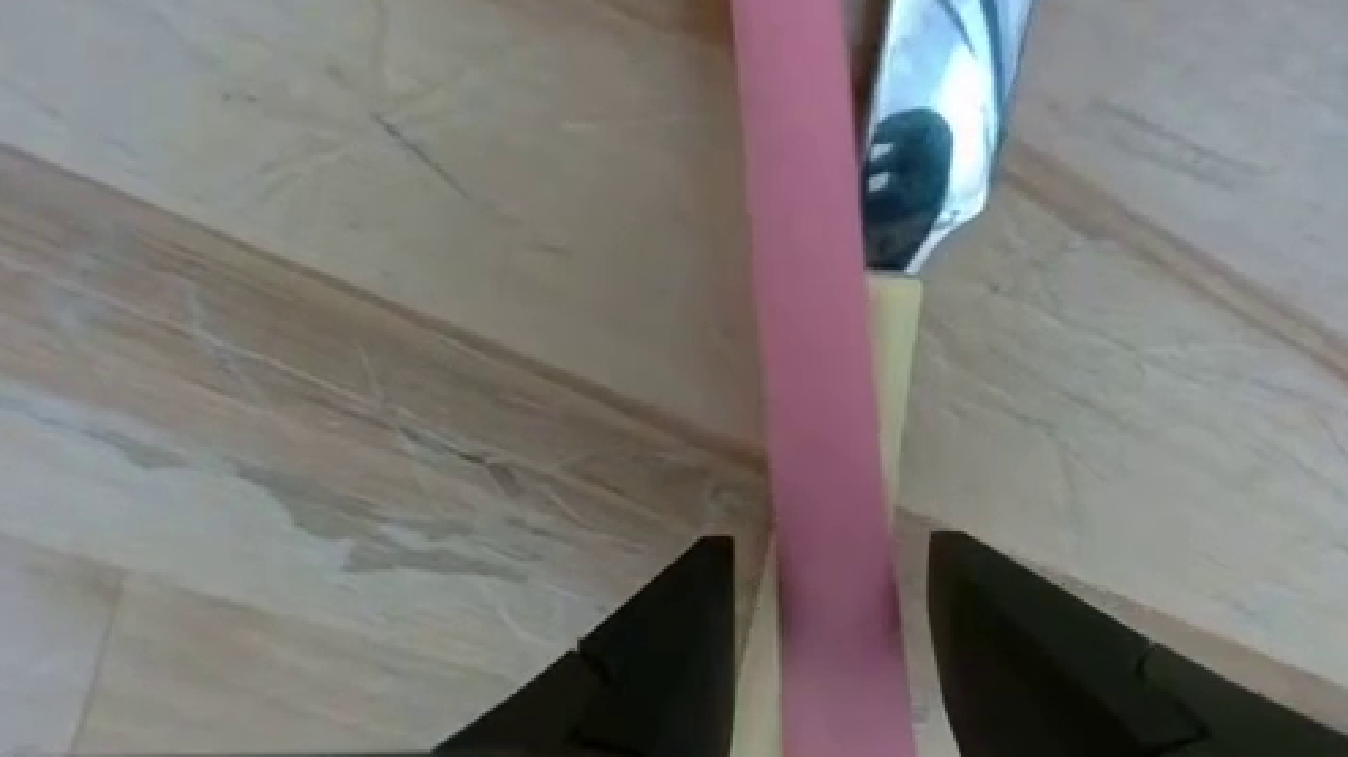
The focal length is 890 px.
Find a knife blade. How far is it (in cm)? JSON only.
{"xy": [957, 47], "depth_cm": 8.9}
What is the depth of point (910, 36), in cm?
8.8
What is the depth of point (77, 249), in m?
0.089
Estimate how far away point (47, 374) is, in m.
0.094
